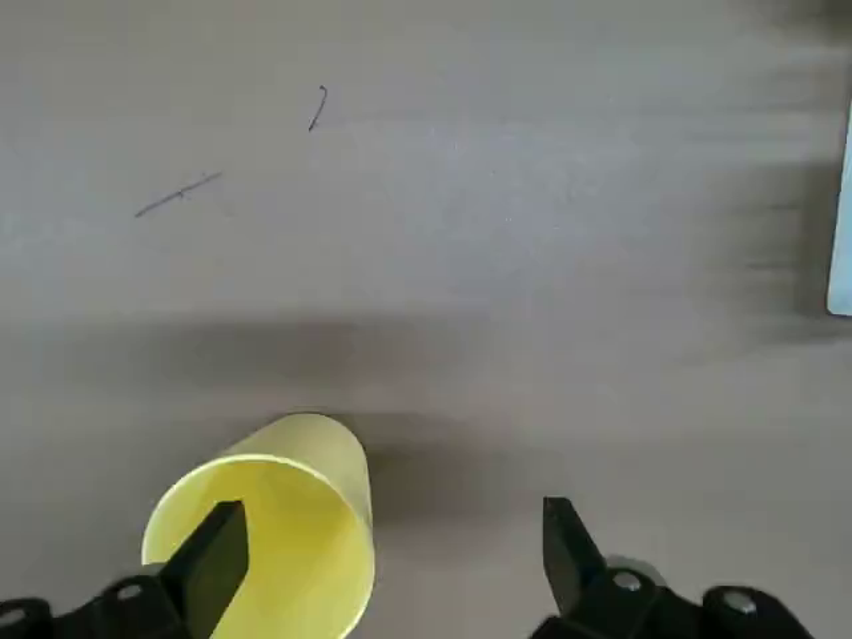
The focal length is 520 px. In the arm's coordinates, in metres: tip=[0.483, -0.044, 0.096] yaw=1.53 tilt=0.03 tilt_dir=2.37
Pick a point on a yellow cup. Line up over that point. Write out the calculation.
Yellow cup: pixel (306, 565)
Where the gripper would land: (406, 417)
Error right in the picture ≈ -0.040 m
Error up in the picture ≈ -0.049 m
Picture right, in the arm's axes = (cos(yaw), sin(yaw)) = (cos(1.53), sin(1.53)) = (0.041, 0.999)
Picture up, in the arm's axes = (-sin(yaw), cos(yaw)) = (-0.999, 0.041)
Move = error right × picture right + error up × picture up = -0.040 × (0.041, 0.999) + (-0.049) × (-0.999, 0.041) = (0.047, -0.042) m
Goal = tip + move = (0.483, -0.044) + (0.047, -0.042) = (0.530, -0.086) m
Length of the move = √(0.047² + (-0.042)²) = 0.063 m
Lined up already (within 0.02 m)? 0.063 ≥ 0.02, so no
